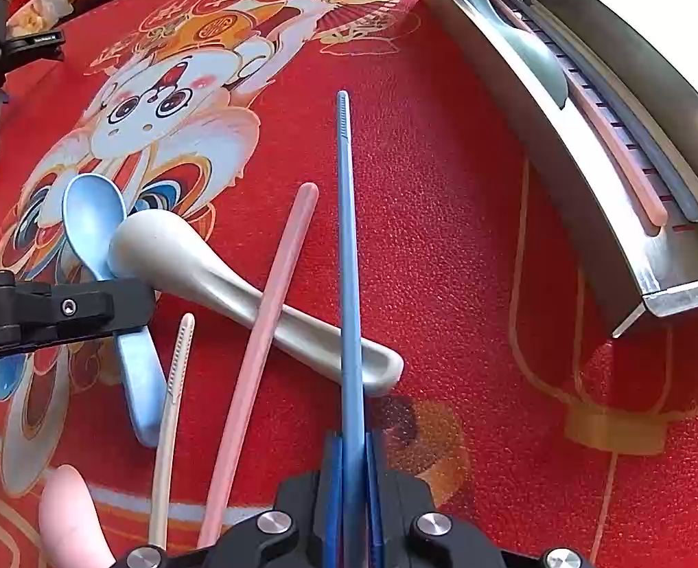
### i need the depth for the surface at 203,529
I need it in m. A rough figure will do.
0.12 m.

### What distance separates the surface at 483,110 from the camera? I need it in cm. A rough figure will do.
19 cm.

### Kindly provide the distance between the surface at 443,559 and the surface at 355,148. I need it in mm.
170 mm.

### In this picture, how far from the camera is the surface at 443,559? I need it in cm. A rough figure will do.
6 cm.

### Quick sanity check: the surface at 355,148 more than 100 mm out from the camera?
Yes.

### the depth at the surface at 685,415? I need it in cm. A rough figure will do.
11 cm.

